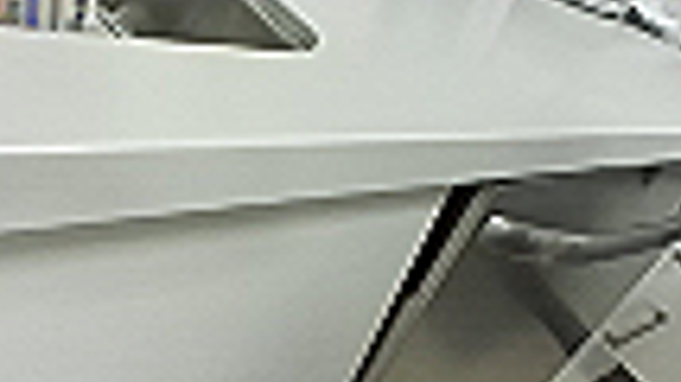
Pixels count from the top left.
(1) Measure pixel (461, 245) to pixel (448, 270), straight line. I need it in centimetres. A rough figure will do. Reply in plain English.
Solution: As the crow flies, pixel (461, 245) to pixel (448, 270) is 3 centimetres.
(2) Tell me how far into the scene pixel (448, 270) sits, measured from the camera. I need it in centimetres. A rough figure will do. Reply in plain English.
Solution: The depth at pixel (448, 270) is 50 centimetres.
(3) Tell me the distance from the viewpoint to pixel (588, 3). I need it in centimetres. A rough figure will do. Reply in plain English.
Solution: From the viewpoint of this photo, pixel (588, 3) is 99 centimetres away.
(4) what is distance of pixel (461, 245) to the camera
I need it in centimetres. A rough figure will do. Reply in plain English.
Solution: The camera sees pixel (461, 245) at a depth of 48 centimetres.
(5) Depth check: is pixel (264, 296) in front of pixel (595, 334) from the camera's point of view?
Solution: Yes.
